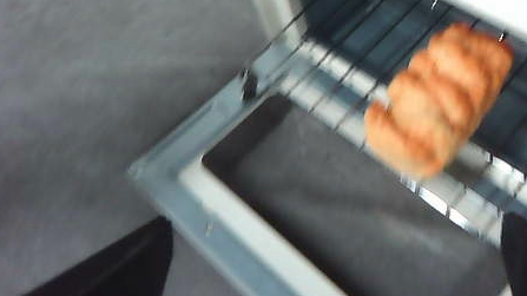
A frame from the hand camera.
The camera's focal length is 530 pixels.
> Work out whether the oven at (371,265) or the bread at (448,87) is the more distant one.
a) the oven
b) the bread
a
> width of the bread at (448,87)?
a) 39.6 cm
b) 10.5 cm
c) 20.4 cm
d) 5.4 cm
d
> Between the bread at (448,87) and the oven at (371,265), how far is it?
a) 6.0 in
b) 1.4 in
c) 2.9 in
a
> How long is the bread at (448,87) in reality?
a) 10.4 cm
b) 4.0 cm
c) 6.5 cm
a
